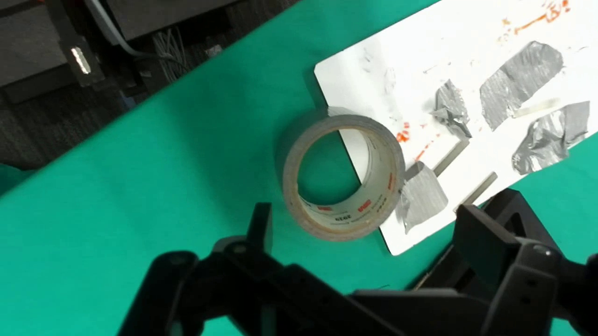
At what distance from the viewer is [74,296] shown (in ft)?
0.915

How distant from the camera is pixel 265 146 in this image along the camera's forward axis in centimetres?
28.7

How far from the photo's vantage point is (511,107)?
34.3cm

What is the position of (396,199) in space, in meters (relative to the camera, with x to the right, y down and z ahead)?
(0.077, 0.023, 0.272)

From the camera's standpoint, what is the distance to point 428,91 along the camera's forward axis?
31.1 cm

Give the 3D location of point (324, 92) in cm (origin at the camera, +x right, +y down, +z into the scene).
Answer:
(2.0, -6.5, 28.5)

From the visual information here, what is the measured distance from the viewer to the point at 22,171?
105.5 cm

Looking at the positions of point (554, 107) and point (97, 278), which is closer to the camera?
point (97, 278)

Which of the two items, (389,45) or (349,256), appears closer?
(389,45)

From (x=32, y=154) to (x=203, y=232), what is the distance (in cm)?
109.7

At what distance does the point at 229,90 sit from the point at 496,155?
0.901 feet

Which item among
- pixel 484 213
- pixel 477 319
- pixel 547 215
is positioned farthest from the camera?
pixel 547 215

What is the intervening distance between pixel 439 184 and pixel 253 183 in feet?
0.597

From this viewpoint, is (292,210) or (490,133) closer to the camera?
(292,210)

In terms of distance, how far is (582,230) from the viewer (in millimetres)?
424

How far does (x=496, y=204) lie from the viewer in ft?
1.188

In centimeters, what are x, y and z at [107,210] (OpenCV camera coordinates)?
(-15.2, 3.2, 27.1)

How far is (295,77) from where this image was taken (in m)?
0.277

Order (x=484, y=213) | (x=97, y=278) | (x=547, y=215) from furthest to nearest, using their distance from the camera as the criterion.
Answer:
(x=547, y=215)
(x=97, y=278)
(x=484, y=213)

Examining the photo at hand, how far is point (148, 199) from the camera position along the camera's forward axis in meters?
0.276

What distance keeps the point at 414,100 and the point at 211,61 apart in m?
0.179

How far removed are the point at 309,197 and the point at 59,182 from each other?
198 mm

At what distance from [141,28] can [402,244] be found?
32.4 cm
